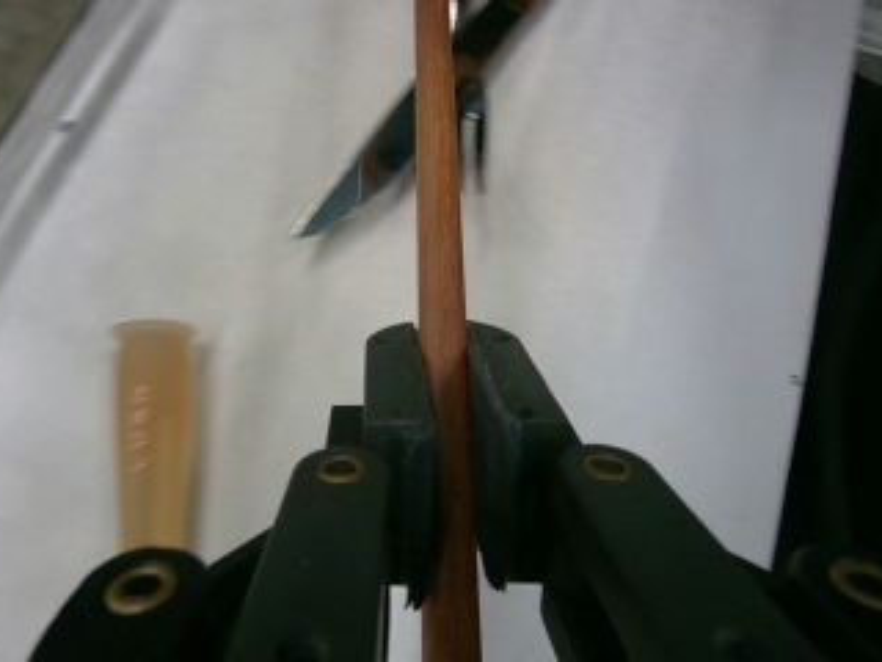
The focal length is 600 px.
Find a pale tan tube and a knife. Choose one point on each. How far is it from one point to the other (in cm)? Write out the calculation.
Pale tan tube: at (155, 359), depth: about 14.5 cm
Knife: at (381, 158), depth: about 17.2 cm
Gap across the image: about 7.9 cm
Depth gap = 17.2 - 14.5 = 2.7 cm
Total distance = sqrt(gap across the image^2 + depth gap^2) = sqrt(7.9^2 + 2.7^2) = 8.3 cm
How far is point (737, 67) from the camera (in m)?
0.194
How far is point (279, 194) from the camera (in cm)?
17.8
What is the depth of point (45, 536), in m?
0.147
